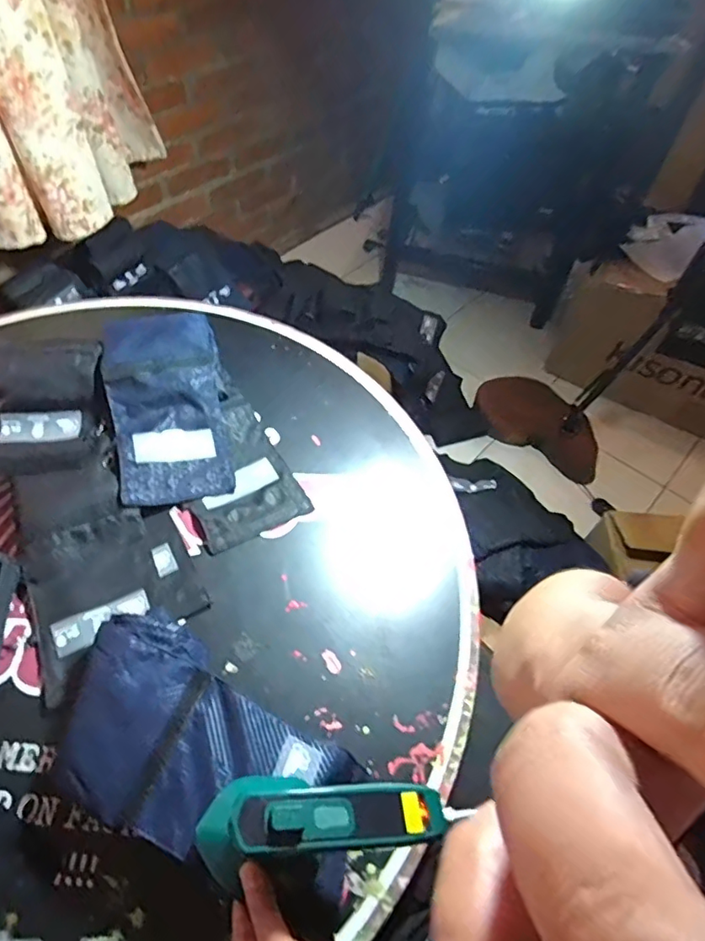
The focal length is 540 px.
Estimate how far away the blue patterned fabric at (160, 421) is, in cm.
73.1
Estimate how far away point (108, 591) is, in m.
0.60
